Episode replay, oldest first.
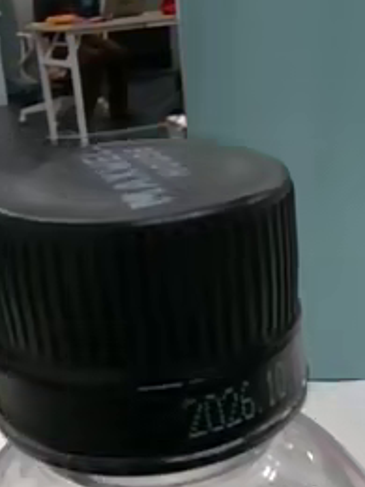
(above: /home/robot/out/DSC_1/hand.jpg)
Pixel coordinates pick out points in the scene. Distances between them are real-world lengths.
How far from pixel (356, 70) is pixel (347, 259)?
85 mm
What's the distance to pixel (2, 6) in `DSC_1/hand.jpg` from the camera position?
6523 mm
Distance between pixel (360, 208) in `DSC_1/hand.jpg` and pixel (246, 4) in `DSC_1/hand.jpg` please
101 mm
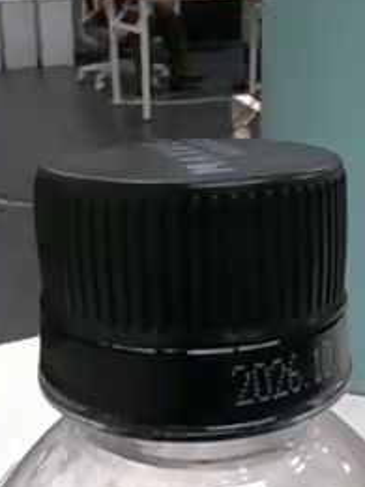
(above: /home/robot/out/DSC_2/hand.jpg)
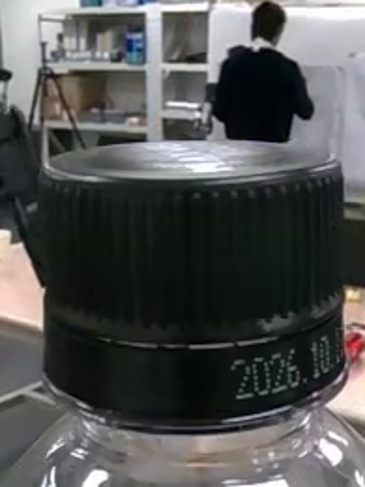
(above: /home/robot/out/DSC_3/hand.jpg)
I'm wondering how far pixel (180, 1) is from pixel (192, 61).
522 mm
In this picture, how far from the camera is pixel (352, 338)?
1675 mm
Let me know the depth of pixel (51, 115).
8166 mm
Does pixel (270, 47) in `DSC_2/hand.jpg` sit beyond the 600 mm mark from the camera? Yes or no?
no
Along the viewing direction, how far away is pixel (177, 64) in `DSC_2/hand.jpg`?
5312 mm
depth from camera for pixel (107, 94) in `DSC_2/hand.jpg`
5579 mm
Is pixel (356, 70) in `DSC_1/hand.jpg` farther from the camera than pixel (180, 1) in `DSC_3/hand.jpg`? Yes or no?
no
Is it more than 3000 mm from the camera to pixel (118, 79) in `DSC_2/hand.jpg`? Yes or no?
yes
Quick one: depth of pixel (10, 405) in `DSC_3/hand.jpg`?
2847 mm
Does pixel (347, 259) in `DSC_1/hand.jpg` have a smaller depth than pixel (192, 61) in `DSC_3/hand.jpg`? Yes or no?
yes
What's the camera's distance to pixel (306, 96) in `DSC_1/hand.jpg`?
331 mm
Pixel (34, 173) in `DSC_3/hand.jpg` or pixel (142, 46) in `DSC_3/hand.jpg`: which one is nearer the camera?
pixel (34, 173) in `DSC_3/hand.jpg`
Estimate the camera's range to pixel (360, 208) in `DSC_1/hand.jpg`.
346 mm
